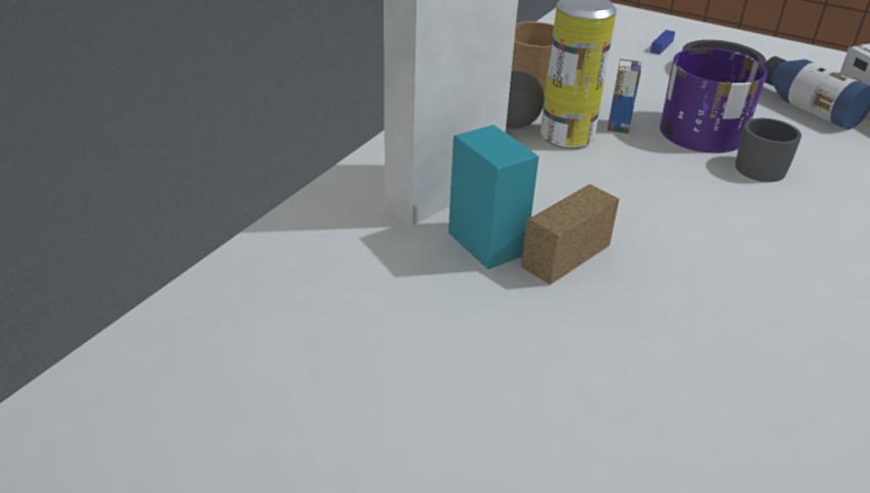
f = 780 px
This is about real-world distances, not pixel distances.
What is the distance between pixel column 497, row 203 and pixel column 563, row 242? Approx. 56 millimetres.
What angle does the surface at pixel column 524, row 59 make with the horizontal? Approx. 89°.
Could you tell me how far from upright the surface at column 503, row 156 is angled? Approx. 90°.
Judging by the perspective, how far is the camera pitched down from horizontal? Approx. 36°.
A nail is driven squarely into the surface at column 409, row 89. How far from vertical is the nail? Approx. 90°.
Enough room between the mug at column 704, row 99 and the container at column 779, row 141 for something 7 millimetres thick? Yes.
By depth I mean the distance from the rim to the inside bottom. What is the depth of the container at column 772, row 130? Approx. 34 millimetres.
